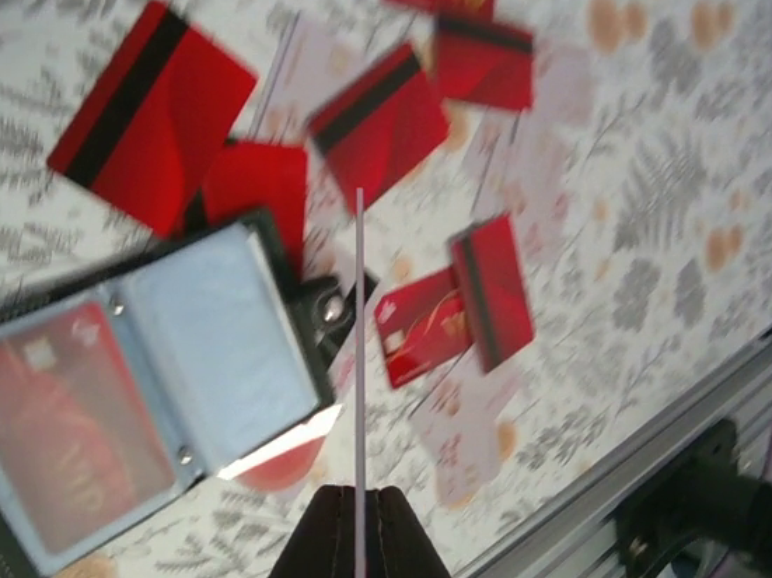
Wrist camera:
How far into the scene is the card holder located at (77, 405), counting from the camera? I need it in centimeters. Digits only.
23.2

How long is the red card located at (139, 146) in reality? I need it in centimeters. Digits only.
8.2

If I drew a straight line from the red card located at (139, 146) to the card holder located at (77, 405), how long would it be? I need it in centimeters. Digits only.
10.5

